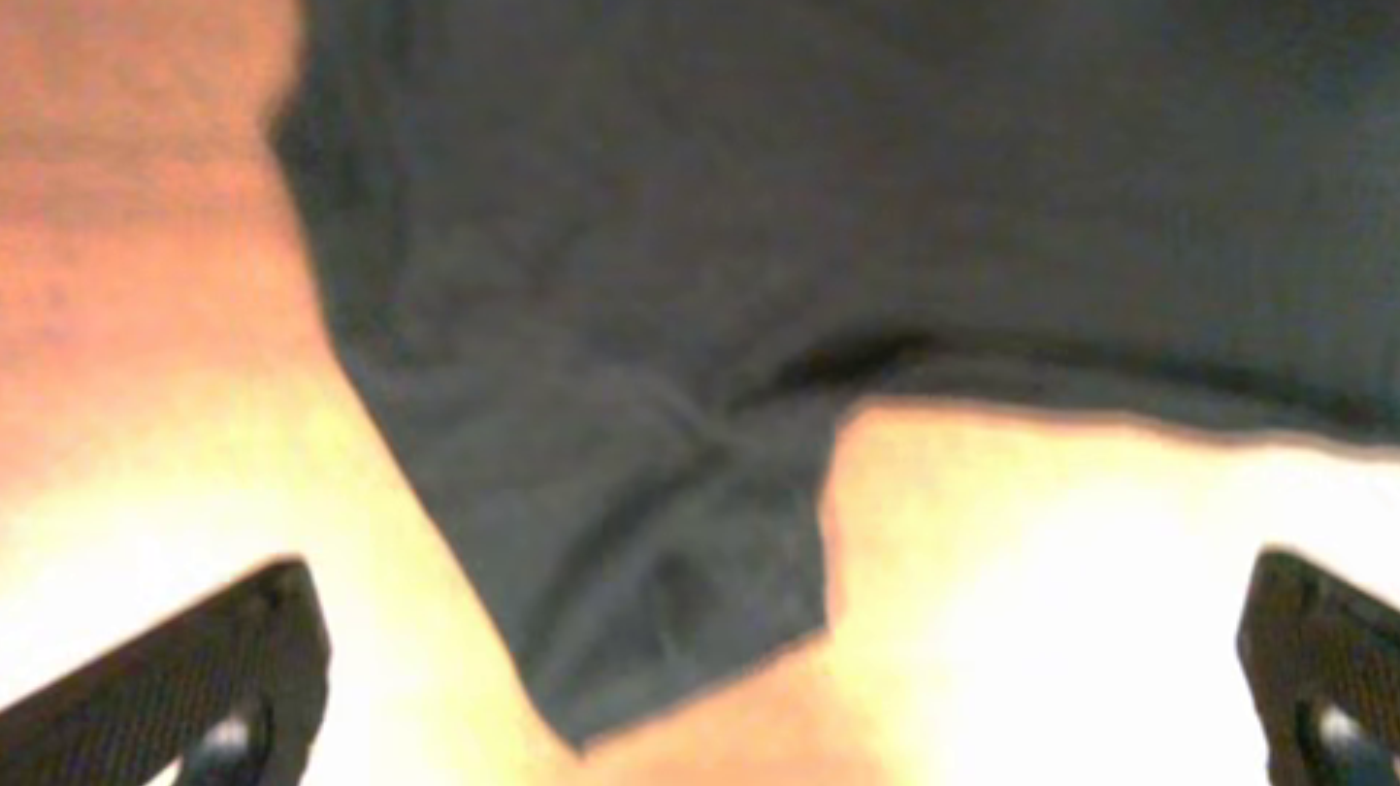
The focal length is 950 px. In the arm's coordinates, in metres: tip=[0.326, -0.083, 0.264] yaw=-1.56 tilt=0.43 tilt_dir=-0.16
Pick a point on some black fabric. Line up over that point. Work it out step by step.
Black fabric: at (1052, 77)
Where the gripper would land: (731, 330)
Error right in the picture ~ 0.125 m
Error up in the picture ~ 0.101 m
Picture right, in the arm's axes = (cos(yaw), sin(yaw)) = (cos(-1.56), sin(-1.56)) = (0.011, -1.000)
Picture up, in the arm's axes = (-sin(yaw), cos(yaw)) = (1.000, 0.011)
Move = error right * picture right + error up * picture up = 0.125 * (0.011, -1.000) + 0.101 * (1.000, 0.011) = (0.102, -0.124) m
New position = tip + move = (0.326, -0.083) + (0.102, -0.124) = (0.428, -0.207) m
Length of the move = sqrt(0.102**2 + (-0.124)**2) = 0.161 m
Lined up to begin with (within 0.02 m)? 0.161 >= 0.02, so no
